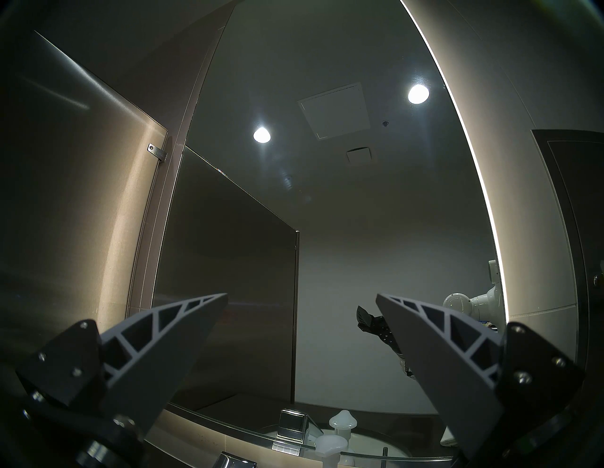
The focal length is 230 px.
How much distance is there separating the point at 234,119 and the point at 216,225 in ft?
4.607

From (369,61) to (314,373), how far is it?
2554 millimetres

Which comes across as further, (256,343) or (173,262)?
(256,343)

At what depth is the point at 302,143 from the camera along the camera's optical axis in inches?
81.90

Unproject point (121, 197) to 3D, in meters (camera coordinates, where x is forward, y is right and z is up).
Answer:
(0.560, -0.486, 0.102)

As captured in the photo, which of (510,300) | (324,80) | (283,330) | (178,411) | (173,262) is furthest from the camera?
(324,80)

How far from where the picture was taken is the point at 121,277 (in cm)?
54.1

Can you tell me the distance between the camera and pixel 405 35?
1.298 metres

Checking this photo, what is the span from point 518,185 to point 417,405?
2025 millimetres

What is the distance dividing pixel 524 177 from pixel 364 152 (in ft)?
6.469

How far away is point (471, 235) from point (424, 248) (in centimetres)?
41.4

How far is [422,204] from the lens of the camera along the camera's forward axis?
6.755 ft

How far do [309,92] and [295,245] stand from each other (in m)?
1.187

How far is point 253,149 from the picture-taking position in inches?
84.07

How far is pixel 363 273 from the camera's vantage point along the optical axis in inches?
81.88

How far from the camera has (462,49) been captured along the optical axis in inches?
16.36

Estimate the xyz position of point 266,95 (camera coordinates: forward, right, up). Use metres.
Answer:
(1.712, -0.271, 1.100)

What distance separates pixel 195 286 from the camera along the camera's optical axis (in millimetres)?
740

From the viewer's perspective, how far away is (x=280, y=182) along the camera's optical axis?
2495 millimetres

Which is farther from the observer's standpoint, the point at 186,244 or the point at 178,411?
the point at 186,244

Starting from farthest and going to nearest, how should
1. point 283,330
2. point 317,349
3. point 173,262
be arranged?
point 317,349 → point 283,330 → point 173,262

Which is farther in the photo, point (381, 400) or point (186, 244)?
point (381, 400)

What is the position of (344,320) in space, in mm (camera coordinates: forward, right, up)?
(2016, 389, -767)
